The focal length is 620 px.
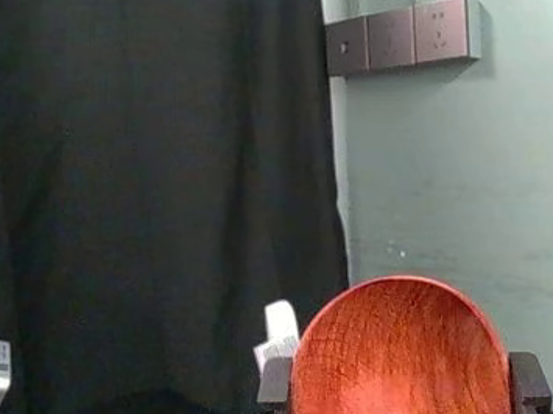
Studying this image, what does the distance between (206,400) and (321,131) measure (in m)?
0.448

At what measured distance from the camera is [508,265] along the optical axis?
0.832 m

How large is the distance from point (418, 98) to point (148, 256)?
0.458 metres

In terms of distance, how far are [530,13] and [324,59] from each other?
1.119ft

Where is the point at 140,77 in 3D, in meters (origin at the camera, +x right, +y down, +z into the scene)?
(-0.190, -0.186, 0.889)

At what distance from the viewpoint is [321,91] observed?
0.983 m

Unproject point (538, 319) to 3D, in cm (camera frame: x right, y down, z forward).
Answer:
(35.6, 15.5, 81.1)

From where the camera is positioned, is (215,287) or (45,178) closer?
(45,178)

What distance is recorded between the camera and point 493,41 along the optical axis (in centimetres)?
79.9

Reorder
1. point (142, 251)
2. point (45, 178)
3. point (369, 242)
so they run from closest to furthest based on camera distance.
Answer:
point (45, 178) < point (142, 251) < point (369, 242)

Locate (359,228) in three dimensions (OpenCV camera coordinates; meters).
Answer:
(0.138, 0.034, 1.018)

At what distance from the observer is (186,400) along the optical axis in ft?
2.998

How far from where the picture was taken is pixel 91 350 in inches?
35.20

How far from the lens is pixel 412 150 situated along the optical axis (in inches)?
36.27

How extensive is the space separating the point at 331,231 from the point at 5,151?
480 millimetres

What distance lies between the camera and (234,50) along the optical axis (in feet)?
3.093

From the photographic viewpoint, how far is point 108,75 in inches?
34.11

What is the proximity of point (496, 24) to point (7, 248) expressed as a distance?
2.307 feet

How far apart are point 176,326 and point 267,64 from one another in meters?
0.419

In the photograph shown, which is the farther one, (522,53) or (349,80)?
(349,80)

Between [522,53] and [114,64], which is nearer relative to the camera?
[522,53]

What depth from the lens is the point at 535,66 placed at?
0.762 m

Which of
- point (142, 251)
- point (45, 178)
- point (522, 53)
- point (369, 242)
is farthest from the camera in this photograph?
point (369, 242)
